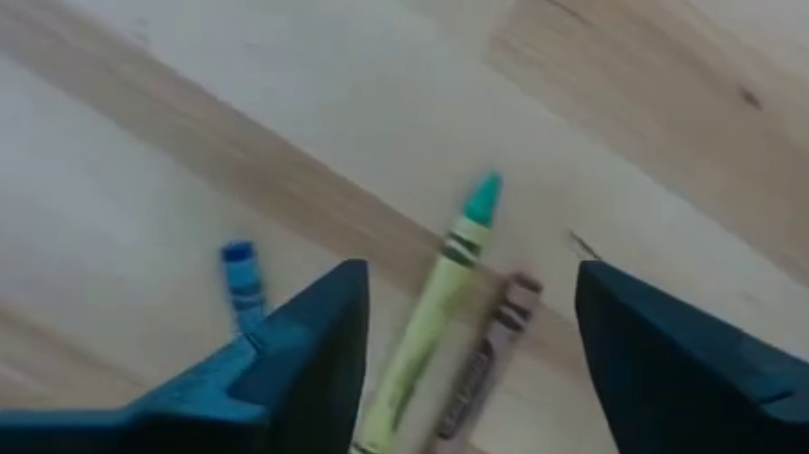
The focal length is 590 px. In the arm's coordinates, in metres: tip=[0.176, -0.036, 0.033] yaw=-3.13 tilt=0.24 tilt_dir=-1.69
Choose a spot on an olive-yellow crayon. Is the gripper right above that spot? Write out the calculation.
Olive-yellow crayon: pixel (438, 313)
Going straight down, the gripper lands at: (470, 243)
Gap right in the picture ≈ -0.008 m
Gap up in the picture ≈ -0.019 m
Picture right, in the arm's axes = (cos(yaw), sin(yaw)) = (cos(-3.13), sin(-3.13)) = (-1.000, -0.012)
Picture up, in the arm's axes = (-sin(yaw), cos(yaw)) = (0.012, -1.000)
Move = gap right * picture right + gap up * picture up = -0.008 * (-1.000, -0.012) + (-0.019) * (0.012, -1.000) = (0.008, 0.019) m
Goal = tip + move = (0.176, -0.036) + (0.008, 0.019) = (0.184, -0.017) m
Length of the move = sqrt(0.008^2 + 0.019^2) = 0.021 m
Lined up (within 0.02 m)? 0.021 >= 0.02, so no
